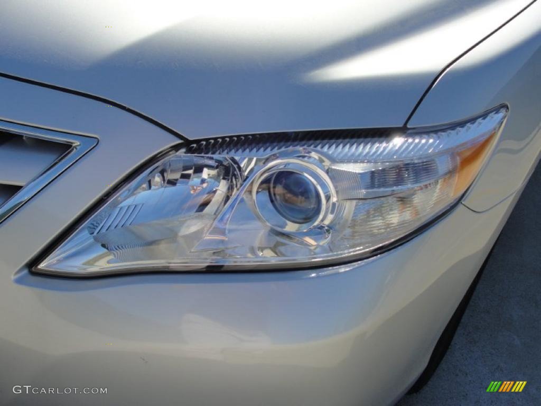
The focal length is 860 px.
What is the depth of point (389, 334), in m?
0.87
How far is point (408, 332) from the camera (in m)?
0.89
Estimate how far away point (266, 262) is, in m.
0.86
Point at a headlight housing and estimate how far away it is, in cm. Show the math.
Pixel: (278, 200)
Edge pixels: (35, 268), (486, 155)
Apparent size = sqrt((486 - 35)^2 + (268 - 155)^2) = 465 px
Real size: about 47.7 cm
Depth = focal length * real size / apparent size = 860 * 47.7 / 465 = 88.2 cm
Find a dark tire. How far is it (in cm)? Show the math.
Pixel: (448, 333)
Edge pixels: (416, 392), (495, 243)
Apparent size = sqrt((495 - 416)^2 + (392 - 243)^2) = 169 px
Real size: about 23.1 cm
Depth = focal length * real size / apparent size = 860 * 23.1 / 169 = 117.6 cm
